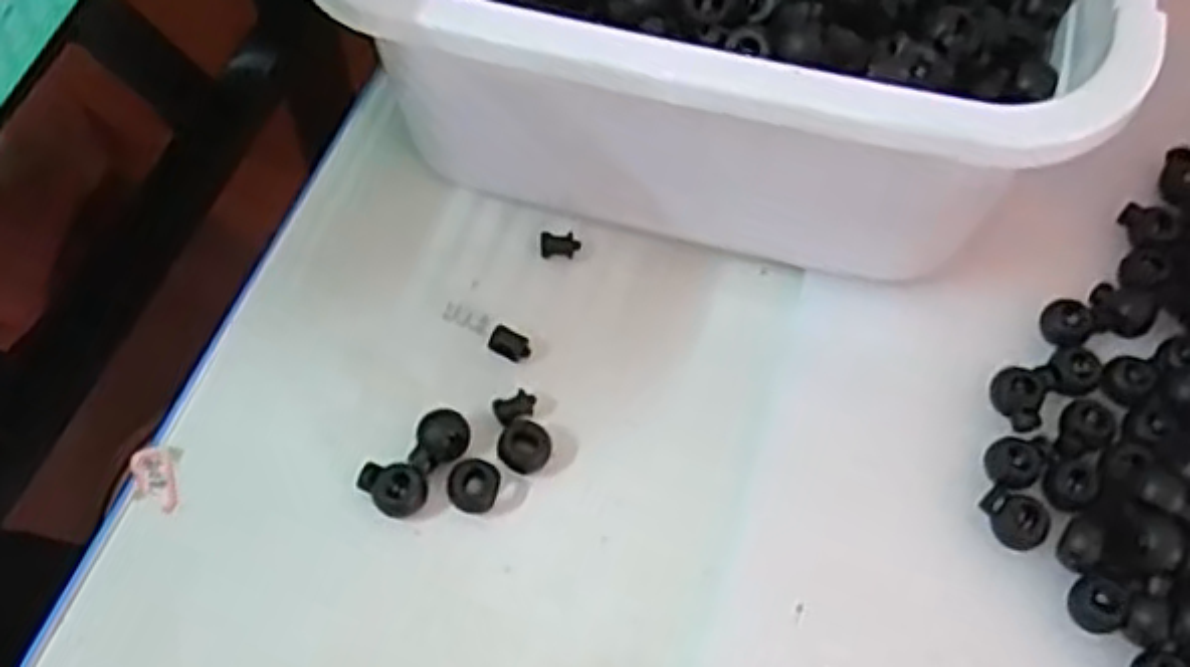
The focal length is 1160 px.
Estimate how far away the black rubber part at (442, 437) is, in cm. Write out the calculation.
Endpoints: (431, 410), (431, 471)
True size: about 2.0 cm
Size in the image = 471 - 410 = 61 px
Depth = focal length * true size / size in the image = 1160 * 2.0 / 61 = 38.0 cm
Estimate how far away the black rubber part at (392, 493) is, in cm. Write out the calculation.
Endpoints: (356, 484), (428, 484)
True size: about 2.4 cm
Size in the image = 428 - 356 = 72 px
Depth = focal length * true size / size in the image = 1160 * 2.4 / 72 = 38.7 cm
